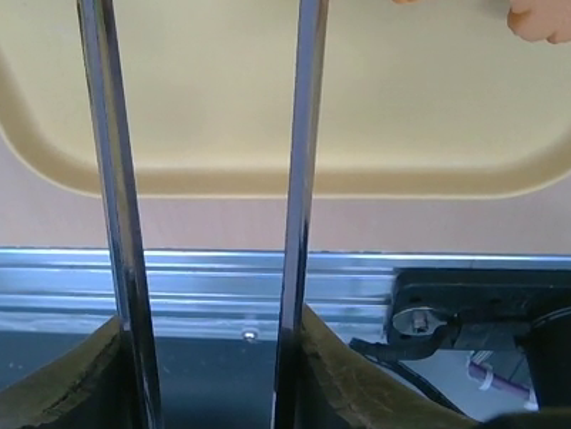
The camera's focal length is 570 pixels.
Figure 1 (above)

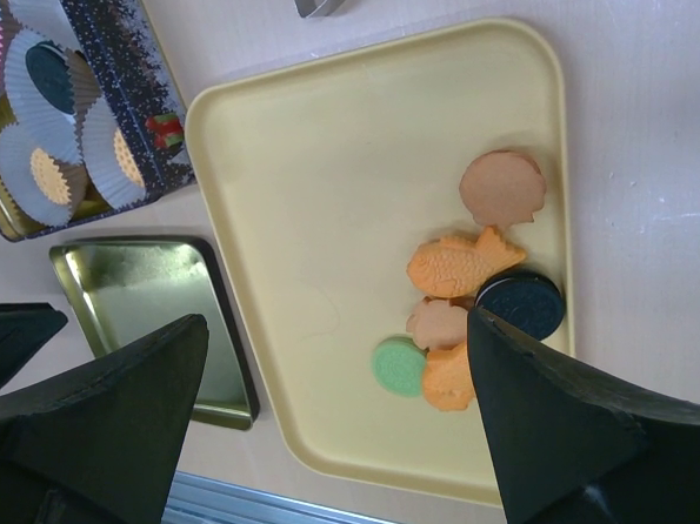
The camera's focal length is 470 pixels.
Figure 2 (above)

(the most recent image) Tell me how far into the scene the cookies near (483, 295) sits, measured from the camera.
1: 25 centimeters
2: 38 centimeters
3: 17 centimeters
1

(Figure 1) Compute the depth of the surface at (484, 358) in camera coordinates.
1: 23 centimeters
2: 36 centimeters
2

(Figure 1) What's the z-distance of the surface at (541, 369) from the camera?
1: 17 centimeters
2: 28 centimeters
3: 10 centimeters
2

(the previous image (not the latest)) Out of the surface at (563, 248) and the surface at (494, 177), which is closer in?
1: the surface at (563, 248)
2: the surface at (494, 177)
2

